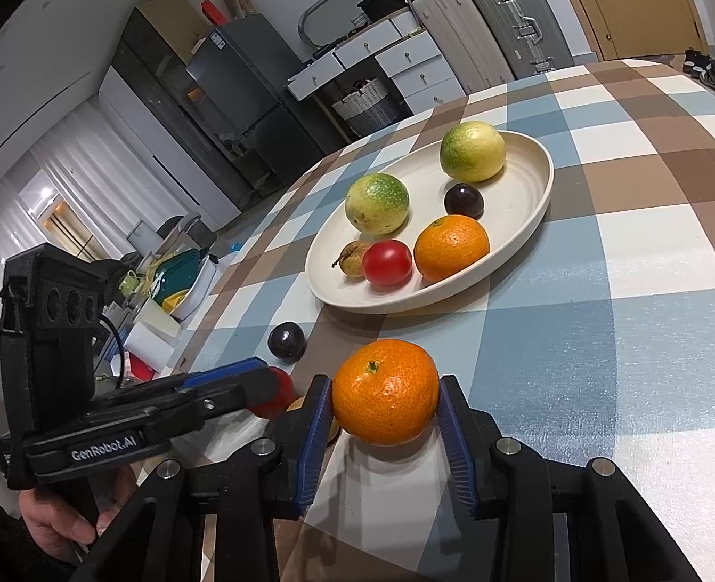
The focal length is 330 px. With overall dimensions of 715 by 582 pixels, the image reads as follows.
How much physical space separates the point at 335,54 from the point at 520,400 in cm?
207.1

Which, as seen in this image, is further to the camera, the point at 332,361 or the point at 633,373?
the point at 332,361

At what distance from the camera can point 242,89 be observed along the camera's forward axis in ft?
6.320

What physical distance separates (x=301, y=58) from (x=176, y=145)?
1.569 meters

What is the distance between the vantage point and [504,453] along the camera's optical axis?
0.227 ft

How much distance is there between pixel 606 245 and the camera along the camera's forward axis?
13.5 cm

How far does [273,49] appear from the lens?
1.884 meters

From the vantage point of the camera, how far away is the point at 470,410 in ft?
0.299

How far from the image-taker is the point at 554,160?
20.7 centimetres

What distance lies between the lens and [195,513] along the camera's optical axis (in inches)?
2.39

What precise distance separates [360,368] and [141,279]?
1.694 m

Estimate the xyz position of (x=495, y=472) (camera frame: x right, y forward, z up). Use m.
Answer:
(0.033, 0.067, -0.045)

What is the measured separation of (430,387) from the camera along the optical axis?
0.107m

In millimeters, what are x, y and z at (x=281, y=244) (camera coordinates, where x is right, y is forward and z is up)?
(-101, 425, 62)

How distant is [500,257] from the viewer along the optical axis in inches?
5.76

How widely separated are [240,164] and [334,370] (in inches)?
119.13

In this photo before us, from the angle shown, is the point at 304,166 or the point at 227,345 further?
the point at 304,166

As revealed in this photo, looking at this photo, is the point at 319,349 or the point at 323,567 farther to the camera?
the point at 319,349

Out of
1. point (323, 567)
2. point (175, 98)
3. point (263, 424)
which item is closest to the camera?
point (323, 567)

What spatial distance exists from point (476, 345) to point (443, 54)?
6.054 feet

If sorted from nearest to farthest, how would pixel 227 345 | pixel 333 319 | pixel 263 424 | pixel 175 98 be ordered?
pixel 263 424 → pixel 333 319 → pixel 227 345 → pixel 175 98

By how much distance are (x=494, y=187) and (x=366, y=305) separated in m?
0.137

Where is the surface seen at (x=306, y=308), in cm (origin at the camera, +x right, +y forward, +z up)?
(-4.3, 27.1, -1.4)
